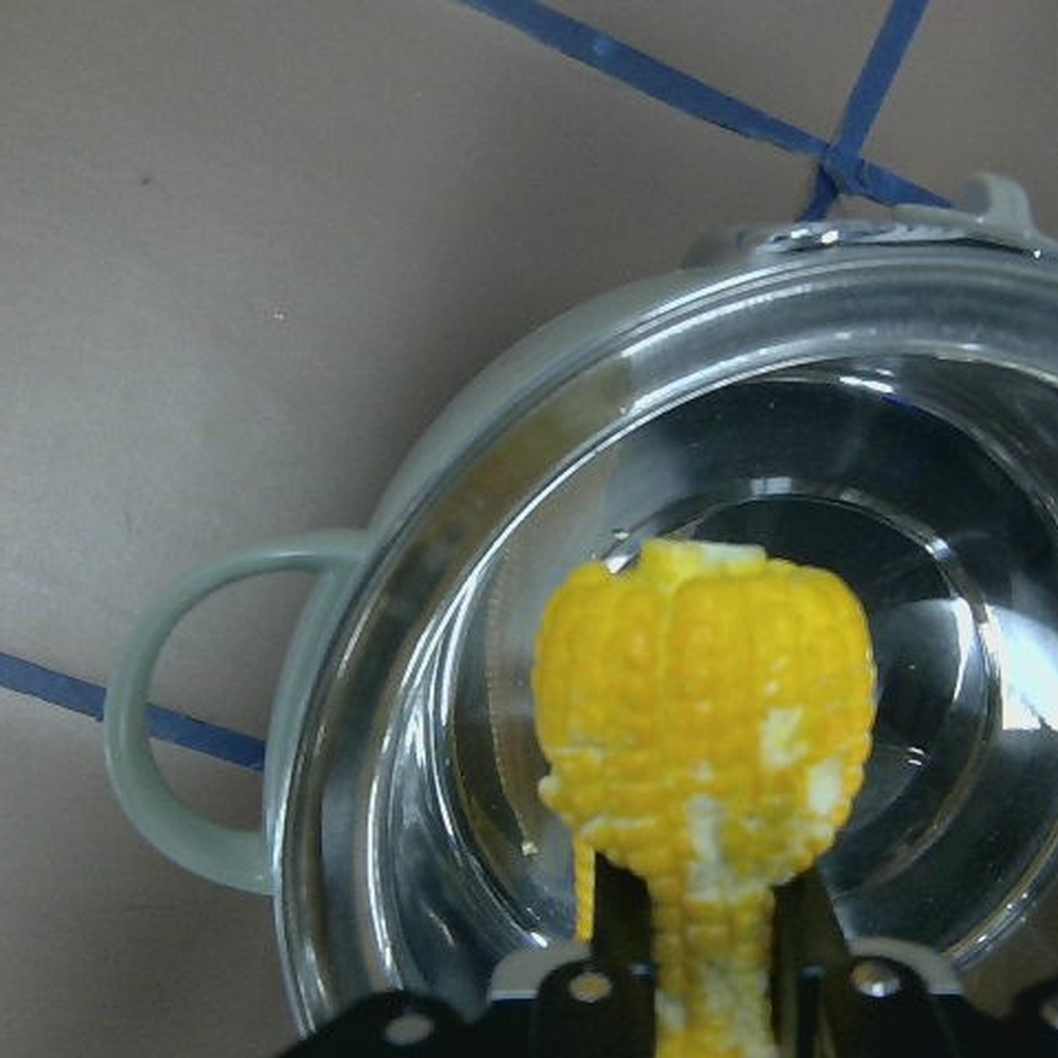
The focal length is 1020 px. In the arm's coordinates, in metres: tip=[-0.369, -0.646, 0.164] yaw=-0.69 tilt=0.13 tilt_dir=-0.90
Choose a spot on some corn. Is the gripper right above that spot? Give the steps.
Corn: pixel (706, 673)
Going straight down, the gripper lands at: (700, 899)
Offset right in the image ≈ -0.001 m
Offset up in the image ≈ 0.039 m
Image right, in the arm's axes = (cos(yaw), sin(yaw)) = (cos(-0.69), sin(-0.69)) = (0.771, -0.637)
Image up, in the arm's axes = (-sin(yaw), cos(yaw)) = (0.637, 0.771)
Move = offset right × image right + offset up × image up = -0.001 × (0.771, -0.637) + 0.039 × (0.637, 0.771) = (0.024, 0.031) m
New position = tip + move = (-0.369, -0.646) + (0.024, 0.031) = (-0.345, -0.615) m
Length of the move = √(0.024² + 0.031²) = 0.039 m
Lined up (within 0.02 m)? 0.039 ≥ 0.02, so no
